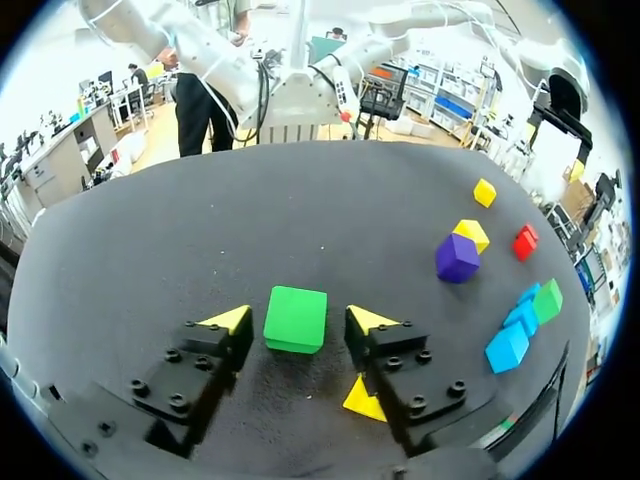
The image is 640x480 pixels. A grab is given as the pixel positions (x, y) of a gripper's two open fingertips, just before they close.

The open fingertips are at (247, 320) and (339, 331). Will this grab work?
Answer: Yes

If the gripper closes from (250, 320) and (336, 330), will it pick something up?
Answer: Yes

